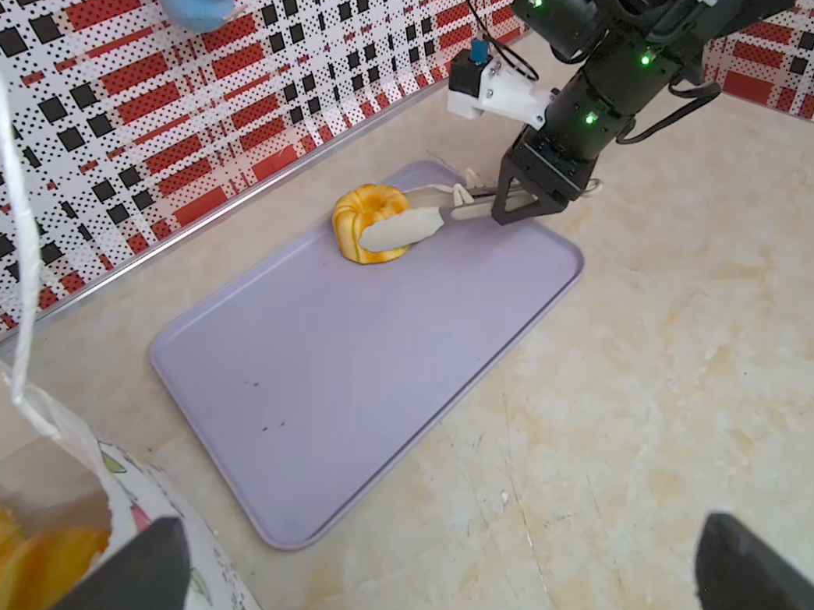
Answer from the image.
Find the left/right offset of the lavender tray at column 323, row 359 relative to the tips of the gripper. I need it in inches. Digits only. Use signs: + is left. +4.2
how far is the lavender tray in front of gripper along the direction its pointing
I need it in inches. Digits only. 13.0
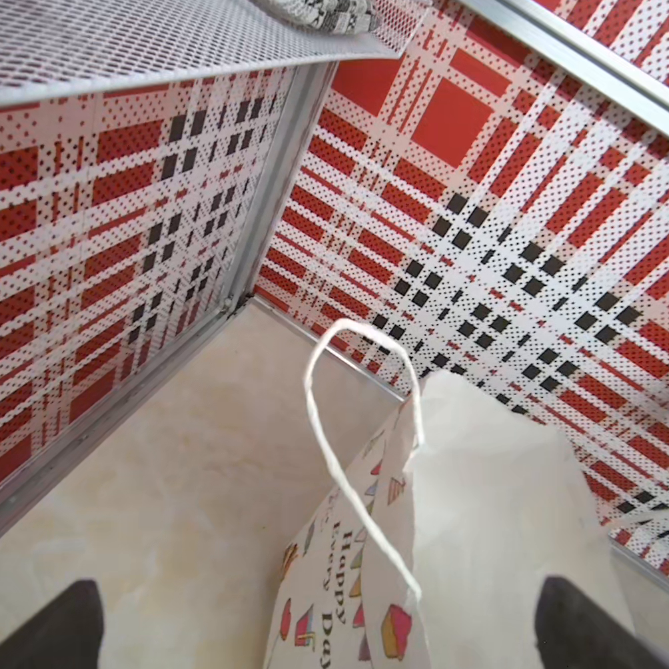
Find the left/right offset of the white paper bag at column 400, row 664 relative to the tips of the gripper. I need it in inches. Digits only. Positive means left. -1.4
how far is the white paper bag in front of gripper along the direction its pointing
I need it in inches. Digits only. 1.9
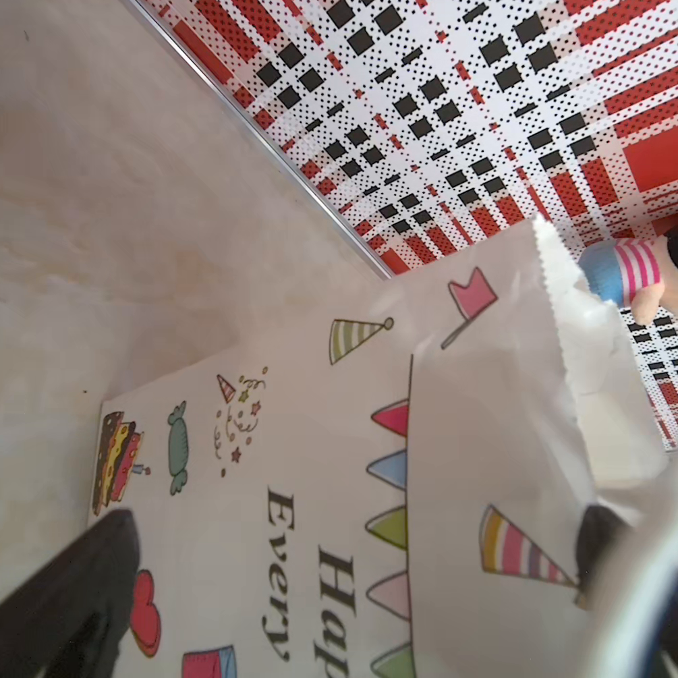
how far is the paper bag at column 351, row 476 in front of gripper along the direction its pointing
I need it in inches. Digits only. 1.2
